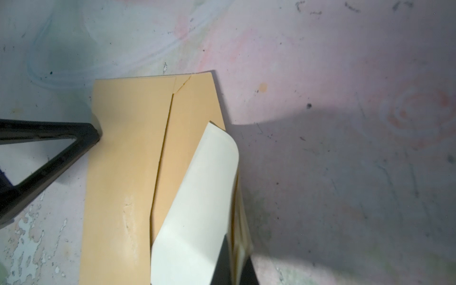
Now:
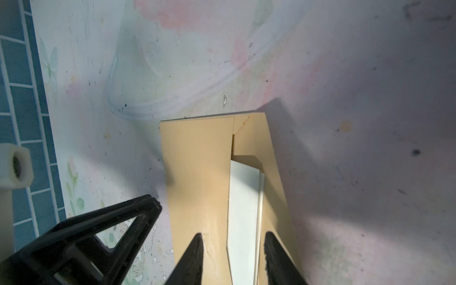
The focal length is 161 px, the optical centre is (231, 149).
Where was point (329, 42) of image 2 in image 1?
[250, 22]
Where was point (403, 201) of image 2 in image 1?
[304, 146]
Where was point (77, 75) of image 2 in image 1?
out of view
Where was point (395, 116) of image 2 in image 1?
[295, 78]
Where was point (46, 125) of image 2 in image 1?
out of view
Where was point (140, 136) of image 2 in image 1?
[64, 109]
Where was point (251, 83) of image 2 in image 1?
[190, 52]
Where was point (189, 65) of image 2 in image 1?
[133, 33]
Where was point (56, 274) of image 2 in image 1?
out of view
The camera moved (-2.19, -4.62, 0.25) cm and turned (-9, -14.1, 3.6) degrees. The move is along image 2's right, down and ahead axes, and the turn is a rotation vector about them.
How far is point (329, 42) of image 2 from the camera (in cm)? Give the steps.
Match in image 1: (250, 22)
Lens distortion: small, but non-square pixels can throw off triangulation
Estimated depth: about 9.2 cm
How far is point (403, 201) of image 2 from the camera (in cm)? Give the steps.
Match in image 1: (304, 146)
Lens distortion: small
With the camera's turn undone = (304, 146) rotated by (9, 14.1, -3.6) degrees = (360, 111)
Shift in y = 111 - 201 = -90 px
Pixels from centre = 111 - 149 = -38 px
Depth = (focal length * move down - pixels from centre * move ahead) / shift = (161 * (-4.62) - (-38) * 0.25) / (-90) = (-743.82 - (-9.5)) / (-90) = -734.32 / (-90) = 8.2 cm
